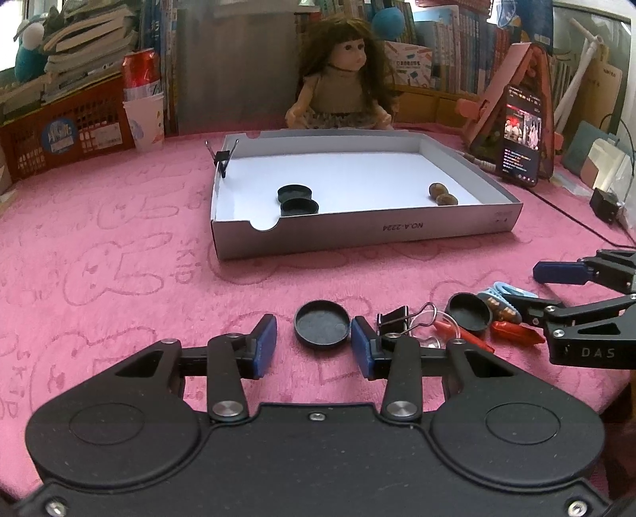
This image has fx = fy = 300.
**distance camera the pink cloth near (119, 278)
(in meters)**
About 0.199 m

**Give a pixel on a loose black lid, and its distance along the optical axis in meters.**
(322, 324), 0.173 m

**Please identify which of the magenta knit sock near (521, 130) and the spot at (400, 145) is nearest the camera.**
Not in view

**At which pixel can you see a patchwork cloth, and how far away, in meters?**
Not in frame

